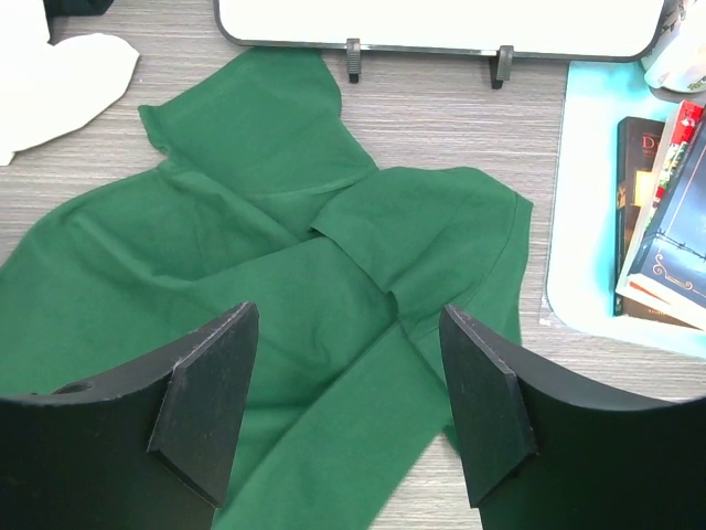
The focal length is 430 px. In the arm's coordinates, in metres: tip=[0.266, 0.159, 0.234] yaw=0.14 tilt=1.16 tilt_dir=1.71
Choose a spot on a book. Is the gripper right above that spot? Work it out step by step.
Book: pixel (667, 267)
Where the gripper would land: (351, 358)
Gap right in the picture ≈ 0.249 m
Gap up in the picture ≈ 0.069 m
Picture right, in the arm's axes = (cos(yaw), sin(yaw)) = (cos(0.14), sin(0.14)) = (0.990, 0.140)
Picture up, in the arm's axes = (-sin(yaw), cos(yaw)) = (-0.140, 0.990)
Move = gap right · picture right + gap up · picture up = 0.249 · (0.990, 0.140) + 0.069 · (-0.140, 0.990) = (0.237, 0.103) m
New position = tip + move = (0.266, 0.159) + (0.237, 0.103) = (0.503, 0.262) m
Distance to move = √(0.237² + 0.103²) = 0.258 m
Lined up (within 0.02 m)? 0.258 ≥ 0.02, so no
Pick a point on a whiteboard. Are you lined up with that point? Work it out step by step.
Whiteboard: pixel (589, 28)
Where the gripper would land: (351, 358)
Gap right in the picture ≈ 0.220 m
Gap up in the picture ≈ 0.301 m
Picture right, in the arm's axes = (cos(yaw), sin(yaw)) = (cos(0.14), sin(0.14)) = (0.990, 0.140)
Picture up, in the arm's axes = (-sin(yaw), cos(yaw)) = (-0.140, 0.990)
Move = gap right · picture right + gap up · picture up = 0.220 · (0.990, 0.140) + 0.301 · (-0.140, 0.990) = (0.176, 0.329) m
New position = tip + move = (0.266, 0.159) + (0.176, 0.329) = (0.442, 0.488) m
Distance to move = √(0.176² + 0.329²) = 0.373 m
Lined up (within 0.02 m)? 0.373 ≥ 0.02, so no
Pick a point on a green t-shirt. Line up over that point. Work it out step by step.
Green t-shirt: pixel (266, 209)
Where the gripper would land: (351, 358)
Gap right in the picture ≈ -0.078 m
Gap up in the picture ≈ 0.134 m
Picture right, in the arm's axes = (cos(yaw), sin(yaw)) = (cos(0.14), sin(0.14)) = (0.990, 0.140)
Picture up, in the arm's axes = (-sin(yaw), cos(yaw)) = (-0.140, 0.990)
Move = gap right · picture right + gap up · picture up = -0.078 · (0.990, 0.140) + 0.134 · (-0.140, 0.990) = (-0.096, 0.122) m
New position = tip + move = (0.266, 0.159) + (-0.096, 0.122) = (0.170, 0.281) m
Distance to move = √((-0.096)² + 0.122²) = 0.155 m
Lined up before the move (within 0.02 m)? 0.155 ≥ 0.02, so no
